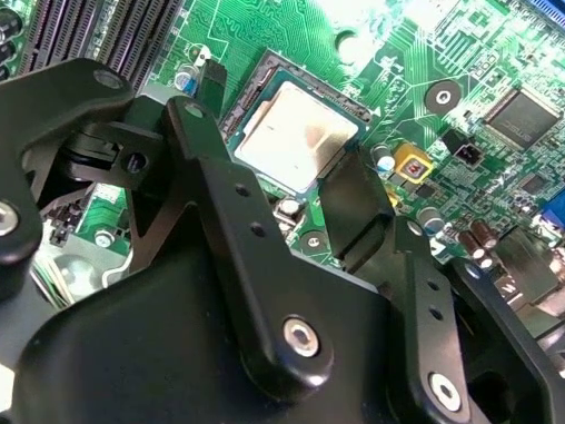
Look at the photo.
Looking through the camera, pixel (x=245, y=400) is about 6.3 cm away.
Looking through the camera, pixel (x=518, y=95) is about 15.0 cm away.
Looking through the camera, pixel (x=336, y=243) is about 14.4 cm away.
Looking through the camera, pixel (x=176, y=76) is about 14.1 cm away.
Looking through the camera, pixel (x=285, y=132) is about 15.0 cm away.
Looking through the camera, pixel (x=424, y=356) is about 8.1 cm away.
